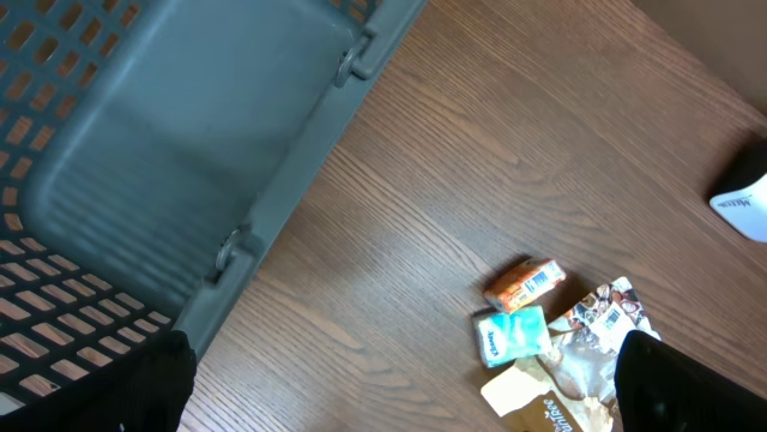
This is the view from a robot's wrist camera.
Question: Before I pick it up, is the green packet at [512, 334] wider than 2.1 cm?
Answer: yep

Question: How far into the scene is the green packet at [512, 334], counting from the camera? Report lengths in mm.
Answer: about 425 mm

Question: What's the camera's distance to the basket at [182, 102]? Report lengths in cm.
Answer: about 40.7 cm

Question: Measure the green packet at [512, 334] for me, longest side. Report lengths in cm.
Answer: about 7.7 cm

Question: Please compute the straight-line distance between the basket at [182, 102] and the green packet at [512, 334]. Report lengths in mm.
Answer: about 431 mm

